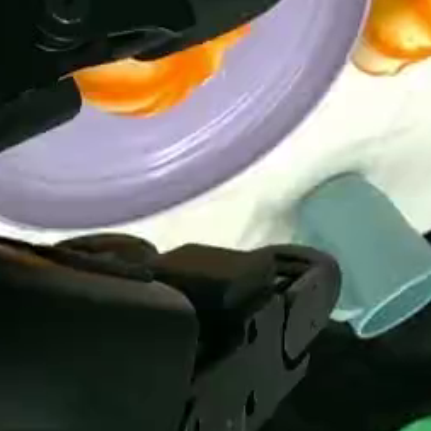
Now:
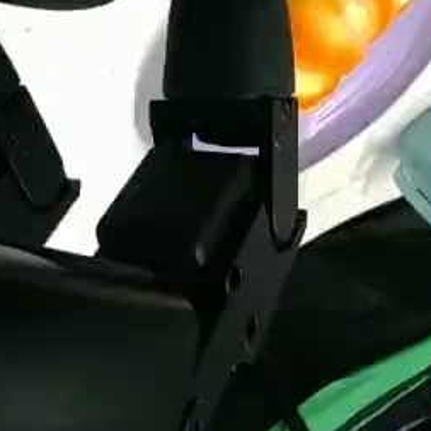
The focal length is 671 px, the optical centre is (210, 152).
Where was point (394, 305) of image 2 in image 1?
[294, 421]
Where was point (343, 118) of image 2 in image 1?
[215, 154]
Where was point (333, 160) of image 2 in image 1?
[212, 221]
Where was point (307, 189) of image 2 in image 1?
hidden
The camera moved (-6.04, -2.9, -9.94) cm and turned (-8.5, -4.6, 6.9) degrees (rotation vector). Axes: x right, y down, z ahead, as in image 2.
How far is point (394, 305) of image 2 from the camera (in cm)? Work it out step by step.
Same point in image 1: (294, 421)
Lens distortion: small
With the camera's turn undone = (294, 421) rotated by (8.5, 4.6, -6.9) degrees = (369, 300)
Shift in x = 369 - 394 = -25 px
Pixels from centre = 369 - 210 = 159 px
Depth = (focal length × move right - pixels from centre × move ahead) / shift = (671 × (-6.04) - 159 × (-9.94)) / (-25) = (-4052.84 - (-1580.46)) / (-25) = -2472.38 / (-25) = 98.9 cm
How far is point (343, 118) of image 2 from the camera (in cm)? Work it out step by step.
Same point in image 1: (215, 154)
Lens distortion: small
With the camera's turn undone = (215, 154) rotated by (8.5, 4.6, -6.9) degrees = (263, 50)
Shift in x = 263 - 343 = -80 px
Pixels from centre = 263 - 210 = 53 px
Depth = (focal length × move right - pixels from centre × move ahead) / shift = (671 × (-6.04) - 53 × (-9.94)) / (-80) = (-4052.84 - (-526.82)) / (-80) = -3526.02 / (-80) = 44.1 cm
